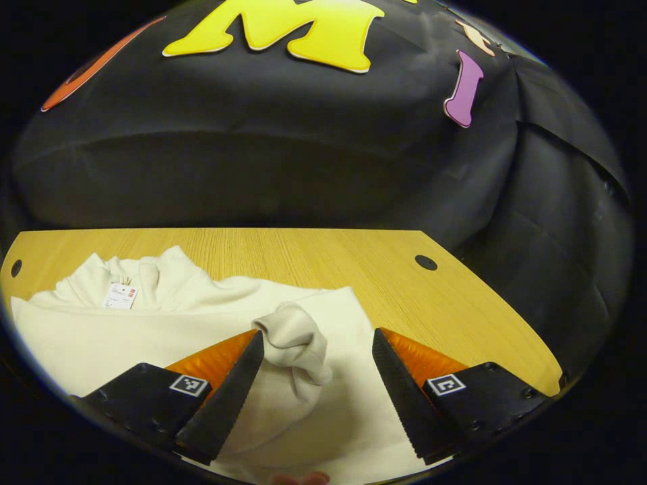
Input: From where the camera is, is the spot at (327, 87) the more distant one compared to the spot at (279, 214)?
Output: no
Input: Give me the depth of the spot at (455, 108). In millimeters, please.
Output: Around 342 mm.
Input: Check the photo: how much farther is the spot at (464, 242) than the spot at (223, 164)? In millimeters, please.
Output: 396 mm, approximately.
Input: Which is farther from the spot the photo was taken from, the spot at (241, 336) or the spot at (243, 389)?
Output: The spot at (241, 336) is further.
